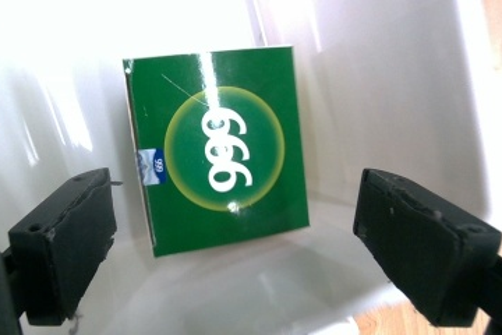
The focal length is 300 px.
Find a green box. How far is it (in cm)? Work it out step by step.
Pixel: (214, 99)
Edge pixels: (207, 53), (226, 243)
Size in pixels = sqrt((226 - 207)^2 + (243 - 53)^2) = 191 px
True size ≈ 8.3 cm
Distance = focal length * true size / size in pixels = 300 * 8.3 / 191 = 13.0 cm
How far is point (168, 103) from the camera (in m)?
0.127
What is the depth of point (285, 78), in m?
0.137
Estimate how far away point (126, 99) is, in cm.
20.0
